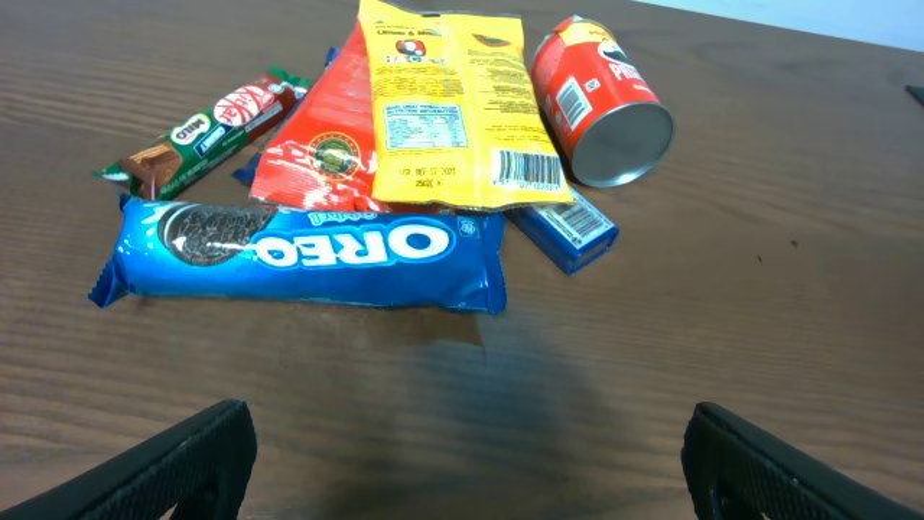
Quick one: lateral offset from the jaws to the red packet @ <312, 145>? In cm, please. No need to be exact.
Left 8 cm.
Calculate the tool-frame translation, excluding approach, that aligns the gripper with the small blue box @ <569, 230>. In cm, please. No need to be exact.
Right 6 cm, down 3 cm.
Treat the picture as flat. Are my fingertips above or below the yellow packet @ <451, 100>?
Below.
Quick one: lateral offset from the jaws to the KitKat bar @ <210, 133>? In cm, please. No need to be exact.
Left 15 cm.
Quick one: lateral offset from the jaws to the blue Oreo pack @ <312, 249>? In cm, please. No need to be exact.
Left 7 cm.
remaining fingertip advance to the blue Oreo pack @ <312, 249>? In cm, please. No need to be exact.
12 cm.
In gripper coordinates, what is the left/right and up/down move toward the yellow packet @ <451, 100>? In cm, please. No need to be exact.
Left 1 cm, up 4 cm.
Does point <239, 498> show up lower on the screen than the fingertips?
Yes.
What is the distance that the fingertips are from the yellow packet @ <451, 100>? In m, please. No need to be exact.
0.21 m.
